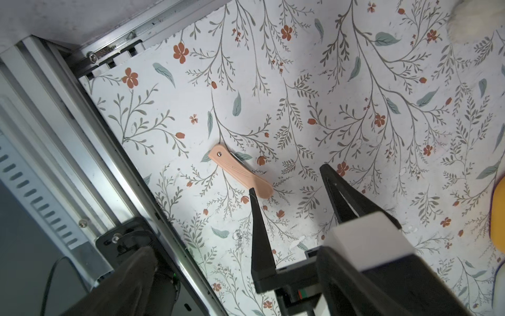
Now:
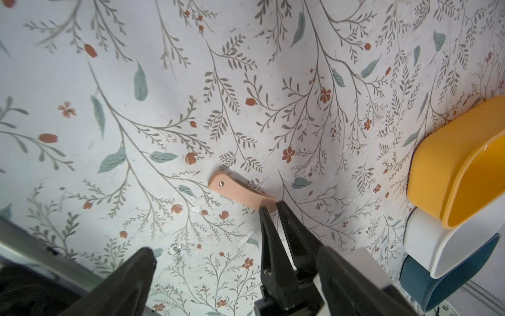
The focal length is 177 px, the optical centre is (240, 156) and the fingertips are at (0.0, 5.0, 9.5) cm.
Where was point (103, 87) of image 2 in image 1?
[215, 106]
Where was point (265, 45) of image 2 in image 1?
[326, 81]
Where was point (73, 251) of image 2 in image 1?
[173, 216]
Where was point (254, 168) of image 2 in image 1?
[310, 176]
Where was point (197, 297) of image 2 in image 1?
[247, 289]
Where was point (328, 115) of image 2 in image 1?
[383, 138]
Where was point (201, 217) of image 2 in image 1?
[262, 211]
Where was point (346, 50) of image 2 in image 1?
[399, 83]
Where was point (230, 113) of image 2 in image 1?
[295, 129]
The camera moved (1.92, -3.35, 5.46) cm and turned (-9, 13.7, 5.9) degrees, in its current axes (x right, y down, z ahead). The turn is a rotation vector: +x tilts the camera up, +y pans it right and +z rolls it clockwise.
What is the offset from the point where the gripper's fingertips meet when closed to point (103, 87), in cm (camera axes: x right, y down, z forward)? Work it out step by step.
Match in image 1: (215, 106)
Lens distortion: small
Corrected for the turn = (215, 106) rotated by (9, -13.7, -5.9) degrees = (159, 75)
Parallax in x = 159 − 103 = 56 px
Pixels from centre = 159 − 240 = -81 px
Depth = (focal length × move right − pixels from centre × move ahead) ÷ parallax = (177 × 1.92 − (-81) × 5.46) ÷ 56 = (339.84 − (-442.26)) ÷ 56 = 782.1 ÷ 56 = 14.0 cm
Right of the camera ≈ -10.8 cm
Down from the camera ≈ -5.1 cm
From the fingertips = (right, down, depth) − fingertips = (-10.8, -5.1, 14.0) − (0.0, 5.0, 9.5) = (-10.8, -10.1, 4.5) cm
Between the fingers? no
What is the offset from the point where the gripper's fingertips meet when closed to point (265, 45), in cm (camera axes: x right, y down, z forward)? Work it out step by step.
Match in image 1: (326, 81)
Lens distortion: small
Corrected for the turn = (326, 81) rotated by (9, -13.7, -5.9) degrees = (274, 47)
Parallax in x = 274 − 265 = 9 px, too small to triangulate
Depth ≈ 16.1 cm
Right of the camera ≈ 2.3 cm
Down from the camera ≈ -9.5 cm
From the fingertips = (right, down, depth) − fingertips = (2.3, -9.5, 16.1) − (0.0, 5.0, 9.5) = (2.3, -14.5, 6.6) cm
Between the fingers? no
